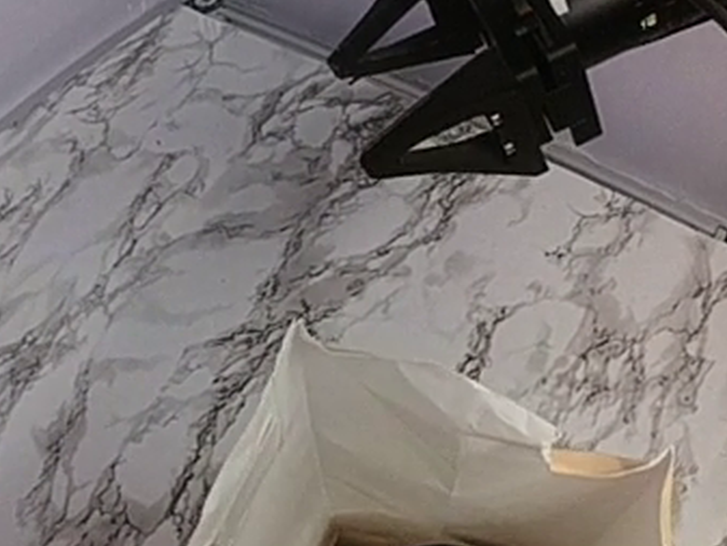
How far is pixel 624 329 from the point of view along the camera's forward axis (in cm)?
50.4

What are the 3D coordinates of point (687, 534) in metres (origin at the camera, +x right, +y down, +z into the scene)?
(0.201, 0.169, 0.411)

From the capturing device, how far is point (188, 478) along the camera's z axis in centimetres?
44.6

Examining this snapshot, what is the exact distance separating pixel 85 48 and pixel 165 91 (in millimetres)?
134

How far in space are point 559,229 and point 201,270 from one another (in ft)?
0.917

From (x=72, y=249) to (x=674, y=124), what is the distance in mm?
520

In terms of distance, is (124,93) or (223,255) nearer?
(223,255)

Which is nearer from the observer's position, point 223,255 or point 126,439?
point 126,439

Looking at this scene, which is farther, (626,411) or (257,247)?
(257,247)

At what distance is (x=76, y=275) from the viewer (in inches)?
21.32

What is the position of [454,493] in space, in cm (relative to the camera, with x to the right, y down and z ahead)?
(3.0, 7.5, 23.8)

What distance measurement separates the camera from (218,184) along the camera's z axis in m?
0.595

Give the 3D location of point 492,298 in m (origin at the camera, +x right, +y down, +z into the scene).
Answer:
(0.094, 0.019, 0.524)

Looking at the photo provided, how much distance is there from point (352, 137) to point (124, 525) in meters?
0.370

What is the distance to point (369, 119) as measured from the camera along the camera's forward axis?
639 mm

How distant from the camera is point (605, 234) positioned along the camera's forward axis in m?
0.558

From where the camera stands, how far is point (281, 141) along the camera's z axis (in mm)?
624

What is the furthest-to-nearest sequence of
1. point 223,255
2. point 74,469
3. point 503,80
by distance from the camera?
1. point 223,255
2. point 74,469
3. point 503,80

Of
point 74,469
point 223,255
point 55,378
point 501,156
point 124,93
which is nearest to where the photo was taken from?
point 501,156

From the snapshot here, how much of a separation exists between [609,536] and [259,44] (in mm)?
622

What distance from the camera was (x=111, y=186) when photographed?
0.597 meters

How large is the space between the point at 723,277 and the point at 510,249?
175 mm

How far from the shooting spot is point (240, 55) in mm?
699
